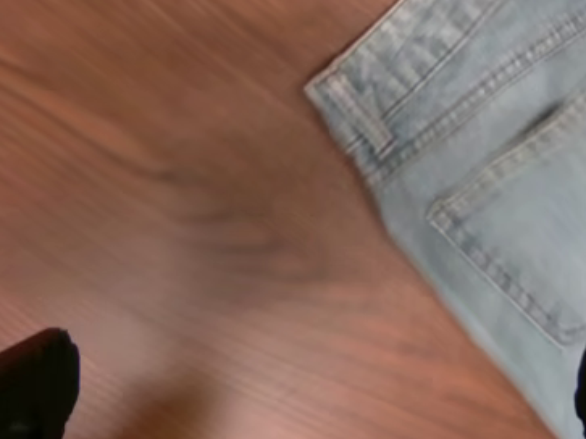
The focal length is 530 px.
(1) Robot, how far forward along the approach axis is the denim shorts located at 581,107 from your fingertips? Tell me briefly.
Solution: Estimated 19.6 centimetres.
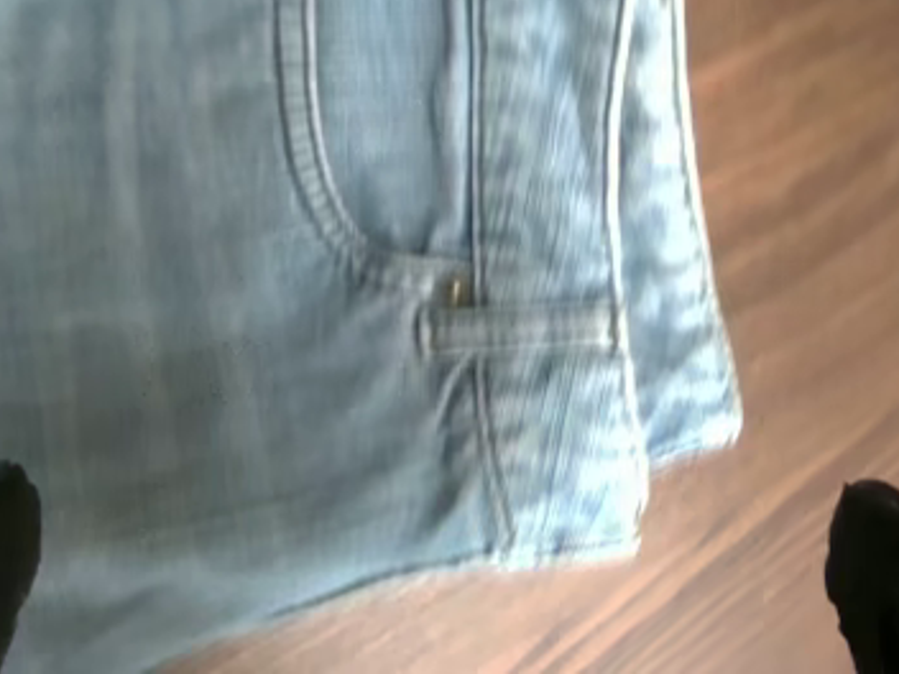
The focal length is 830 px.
(2) Robot, how far forward along the approach axis is the denim shorts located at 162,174 from your fingertips? Tell me briefly.
Solution: Estimated 15.4 centimetres.
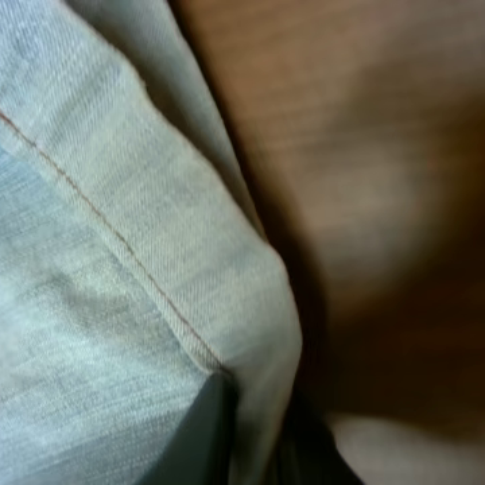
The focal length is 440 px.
(3) Robot, how far forward along the approach axis is the denim located at 55,278 from your fingertips? Tell me briefly.
Solution: Estimated 2.7 centimetres.
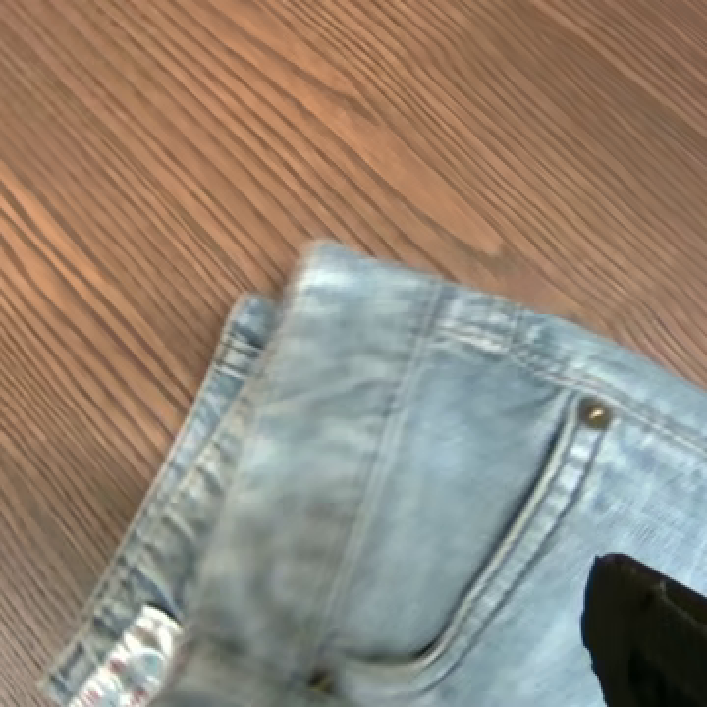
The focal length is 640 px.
(4) Robot, how far forward along the approach axis is the denim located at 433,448 from your fingertips? Tell me briefly.
Solution: Estimated 12.1 centimetres.
